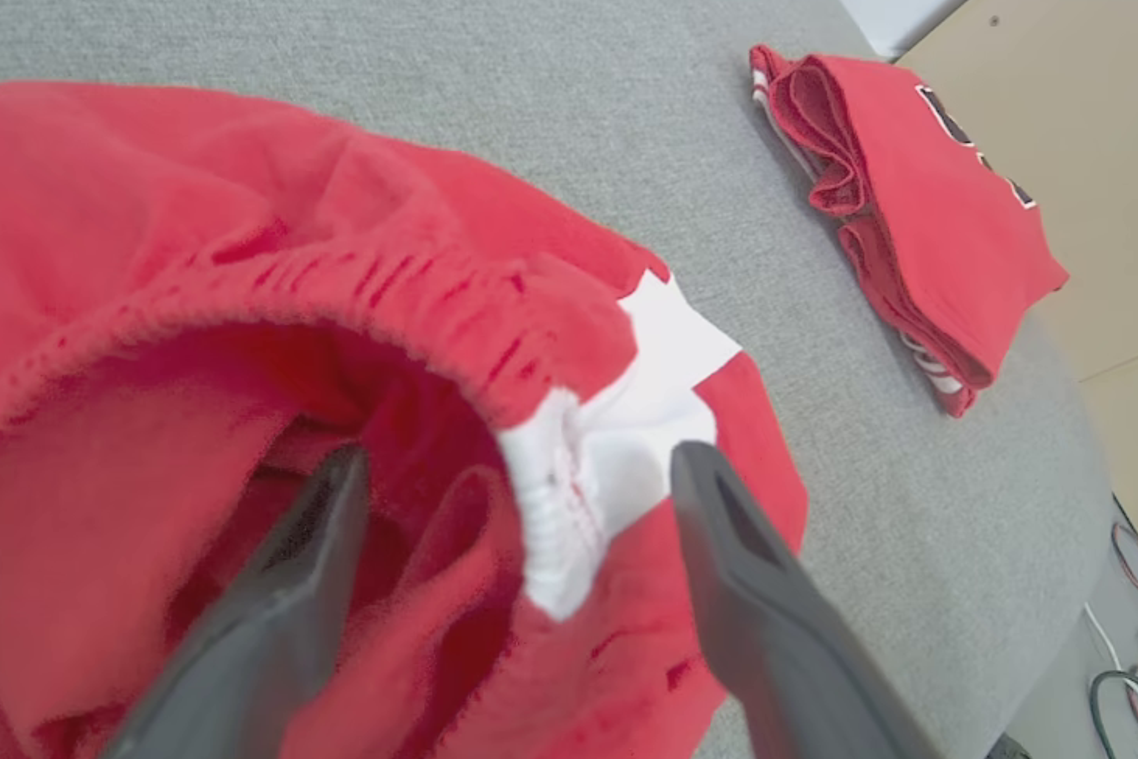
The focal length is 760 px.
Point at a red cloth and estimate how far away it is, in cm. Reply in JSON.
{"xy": [942, 223], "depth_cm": 34.6}
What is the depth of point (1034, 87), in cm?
107.5
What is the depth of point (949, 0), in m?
1.107
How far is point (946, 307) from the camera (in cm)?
32.3
